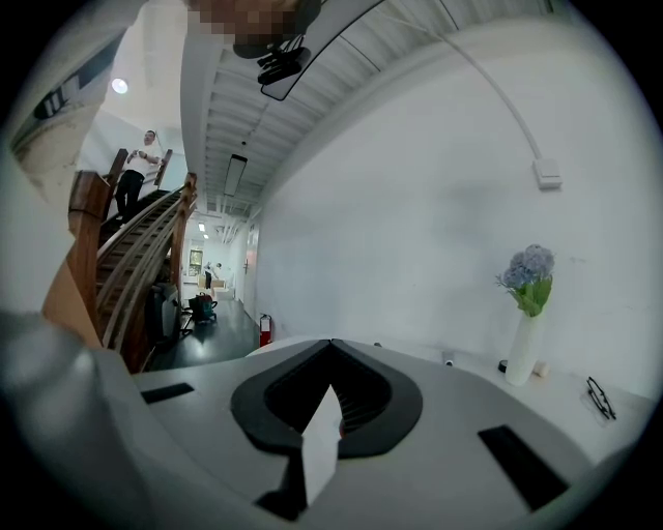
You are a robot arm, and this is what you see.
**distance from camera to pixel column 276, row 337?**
1614 millimetres.

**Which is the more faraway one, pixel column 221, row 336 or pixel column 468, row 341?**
Pixel column 221, row 336.

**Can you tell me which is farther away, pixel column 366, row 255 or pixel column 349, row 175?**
Pixel column 349, row 175.

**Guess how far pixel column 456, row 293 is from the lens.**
441 millimetres.

